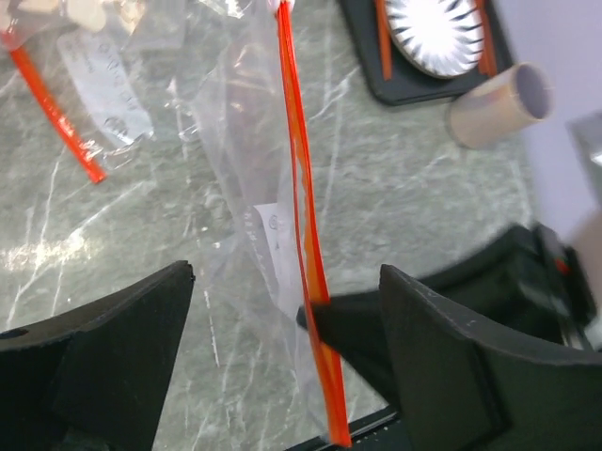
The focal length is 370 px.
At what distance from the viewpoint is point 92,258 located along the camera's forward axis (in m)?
0.353

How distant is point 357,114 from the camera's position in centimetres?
51.5

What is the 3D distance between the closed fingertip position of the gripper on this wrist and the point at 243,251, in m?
0.274

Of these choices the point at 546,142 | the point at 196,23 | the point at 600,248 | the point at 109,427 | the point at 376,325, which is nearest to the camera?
the point at 109,427

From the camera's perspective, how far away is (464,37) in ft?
2.042

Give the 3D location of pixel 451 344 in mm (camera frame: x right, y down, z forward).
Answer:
(32, 25, 77)

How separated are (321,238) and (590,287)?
0.337m

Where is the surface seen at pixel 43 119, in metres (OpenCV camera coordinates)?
(-0.248, -0.105, 0.353)

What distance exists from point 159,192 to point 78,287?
0.396ft

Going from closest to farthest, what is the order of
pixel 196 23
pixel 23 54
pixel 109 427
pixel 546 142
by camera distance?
1. pixel 109 427
2. pixel 23 54
3. pixel 196 23
4. pixel 546 142

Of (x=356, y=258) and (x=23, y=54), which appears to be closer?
(x=23, y=54)

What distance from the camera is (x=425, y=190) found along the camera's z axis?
0.547 metres

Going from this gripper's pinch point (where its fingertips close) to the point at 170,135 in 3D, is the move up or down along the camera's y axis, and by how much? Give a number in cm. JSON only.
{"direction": "up", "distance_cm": 11.9}

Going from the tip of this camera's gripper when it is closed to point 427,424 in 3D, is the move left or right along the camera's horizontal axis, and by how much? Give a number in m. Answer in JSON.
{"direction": "right", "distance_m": 0.038}

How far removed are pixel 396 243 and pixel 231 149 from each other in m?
0.254

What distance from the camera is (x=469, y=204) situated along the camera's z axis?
58.2cm

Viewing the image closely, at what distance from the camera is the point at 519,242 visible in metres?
0.150

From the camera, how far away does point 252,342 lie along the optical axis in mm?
406

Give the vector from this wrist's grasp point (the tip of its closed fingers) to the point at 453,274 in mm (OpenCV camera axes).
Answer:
(77, 4, 21)

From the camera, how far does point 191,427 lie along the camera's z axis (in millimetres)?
368

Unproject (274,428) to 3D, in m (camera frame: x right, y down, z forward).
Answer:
(-0.028, 0.221, 0.402)

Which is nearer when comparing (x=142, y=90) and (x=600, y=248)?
(x=600, y=248)

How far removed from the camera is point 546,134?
0.674 m

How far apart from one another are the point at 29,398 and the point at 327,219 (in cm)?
41.8

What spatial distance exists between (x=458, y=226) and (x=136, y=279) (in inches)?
17.96

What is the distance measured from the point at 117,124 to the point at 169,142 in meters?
0.054
